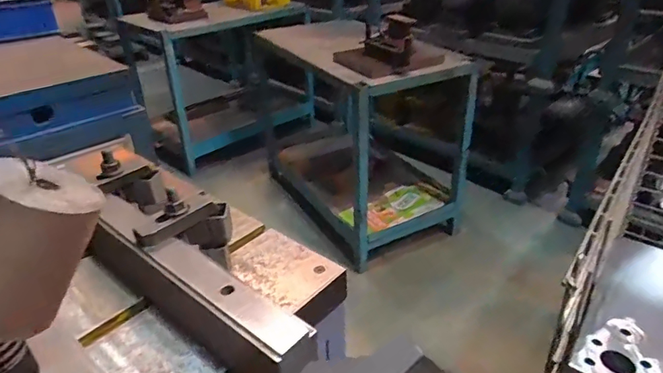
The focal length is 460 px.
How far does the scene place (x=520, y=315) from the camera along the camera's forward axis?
178.7cm

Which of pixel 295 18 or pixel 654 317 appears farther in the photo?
pixel 295 18

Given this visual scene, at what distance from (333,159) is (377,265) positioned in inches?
23.46

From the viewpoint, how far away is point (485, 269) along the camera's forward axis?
1827mm

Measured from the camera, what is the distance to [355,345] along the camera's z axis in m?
1.695

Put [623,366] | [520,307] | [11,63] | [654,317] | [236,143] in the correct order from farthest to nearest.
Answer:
[236,143], [520,307], [11,63], [654,317], [623,366]

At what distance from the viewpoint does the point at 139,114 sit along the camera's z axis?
4.380 feet

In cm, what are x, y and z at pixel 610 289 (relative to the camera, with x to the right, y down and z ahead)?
(37.2, 13.7, 60.9)

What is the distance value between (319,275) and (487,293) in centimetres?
138.9

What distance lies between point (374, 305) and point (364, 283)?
0.092 m

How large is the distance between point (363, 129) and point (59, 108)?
850 millimetres

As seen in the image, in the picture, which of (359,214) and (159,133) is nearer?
(359,214)

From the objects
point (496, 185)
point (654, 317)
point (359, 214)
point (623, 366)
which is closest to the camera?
point (623, 366)

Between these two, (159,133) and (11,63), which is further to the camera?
(159,133)

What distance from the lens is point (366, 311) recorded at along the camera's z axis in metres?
1.731

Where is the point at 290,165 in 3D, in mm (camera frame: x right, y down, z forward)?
(-199, -104, 2224)

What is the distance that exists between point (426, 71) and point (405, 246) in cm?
67.0

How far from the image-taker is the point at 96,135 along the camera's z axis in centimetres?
125.5

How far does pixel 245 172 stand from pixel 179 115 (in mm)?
421

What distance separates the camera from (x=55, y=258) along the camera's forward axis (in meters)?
0.187

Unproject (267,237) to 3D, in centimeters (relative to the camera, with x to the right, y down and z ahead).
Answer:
(-9.3, 7.3, 66.8)

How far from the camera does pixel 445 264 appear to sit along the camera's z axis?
1818 mm

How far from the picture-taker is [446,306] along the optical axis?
1.775 metres
